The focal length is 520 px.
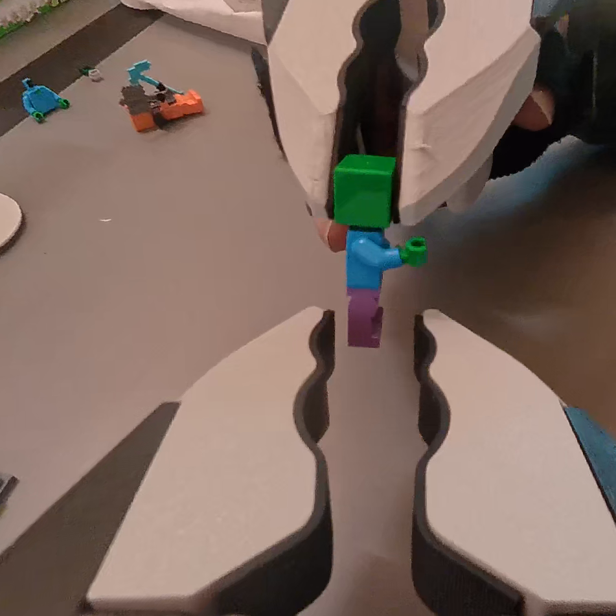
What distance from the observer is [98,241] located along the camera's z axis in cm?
28.2

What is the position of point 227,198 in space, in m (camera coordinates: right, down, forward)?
(-0.040, -0.057, 0.296)

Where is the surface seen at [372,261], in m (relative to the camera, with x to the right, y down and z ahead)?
(0.015, -0.010, 0.114)

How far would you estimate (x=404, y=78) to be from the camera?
0.587 ft

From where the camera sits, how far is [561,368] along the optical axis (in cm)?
20.0

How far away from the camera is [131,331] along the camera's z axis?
9.40 inches

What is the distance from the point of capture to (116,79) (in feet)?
1.294

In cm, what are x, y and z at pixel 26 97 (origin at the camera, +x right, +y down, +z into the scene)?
(-16.8, -12.6, 36.1)

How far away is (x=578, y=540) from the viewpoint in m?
0.063

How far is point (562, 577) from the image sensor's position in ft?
0.193

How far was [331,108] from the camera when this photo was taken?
12.0 cm

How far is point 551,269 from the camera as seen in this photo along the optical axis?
0.237m
